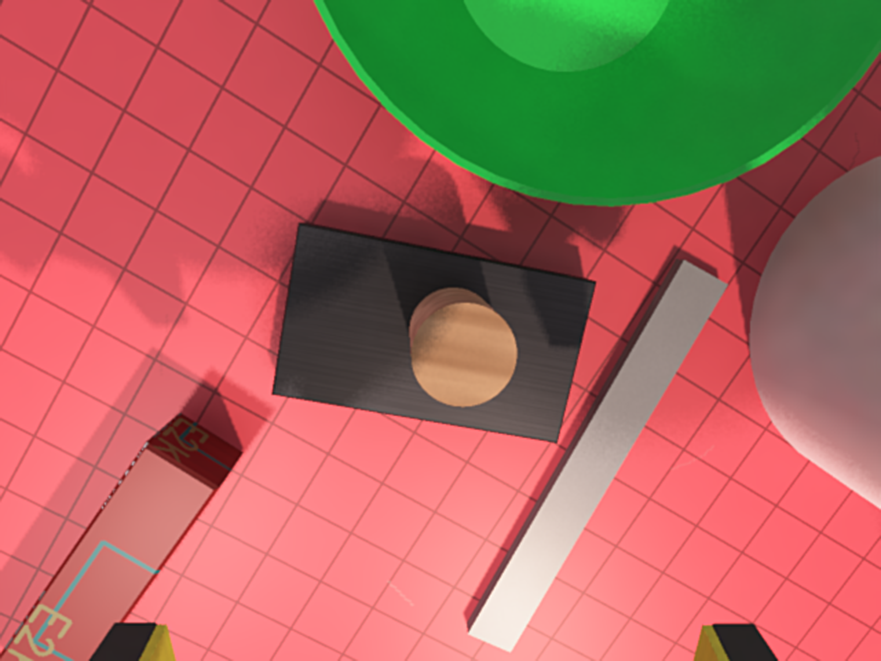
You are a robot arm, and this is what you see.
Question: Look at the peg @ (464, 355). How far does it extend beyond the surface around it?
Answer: 2.4cm

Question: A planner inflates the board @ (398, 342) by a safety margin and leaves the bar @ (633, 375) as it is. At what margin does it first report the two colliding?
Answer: 0.6cm

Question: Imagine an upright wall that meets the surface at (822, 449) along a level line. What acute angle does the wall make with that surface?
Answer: 3 deg

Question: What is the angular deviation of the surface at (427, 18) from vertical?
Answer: 43 deg

